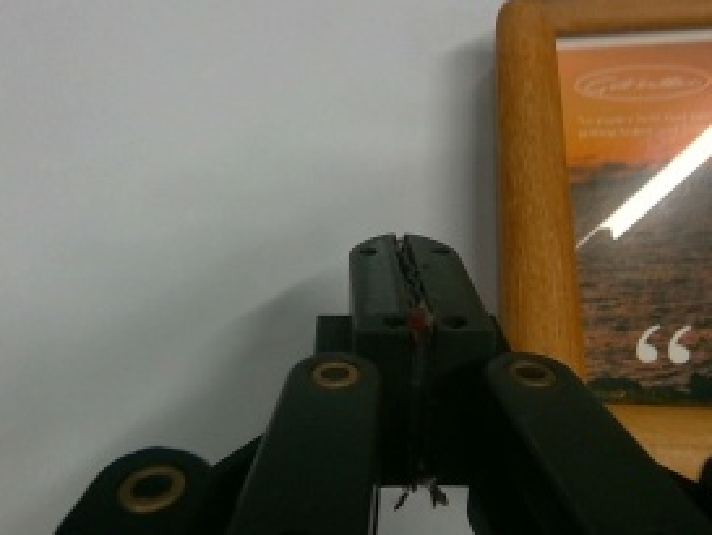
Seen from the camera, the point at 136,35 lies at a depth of 0.16 metres.
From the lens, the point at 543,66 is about 0.15 metres away.
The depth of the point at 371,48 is 0.17 metres.
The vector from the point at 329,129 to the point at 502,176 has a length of 0.05 metres.
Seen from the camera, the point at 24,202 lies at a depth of 0.13 metres.
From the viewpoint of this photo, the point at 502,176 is 0.15 metres away.
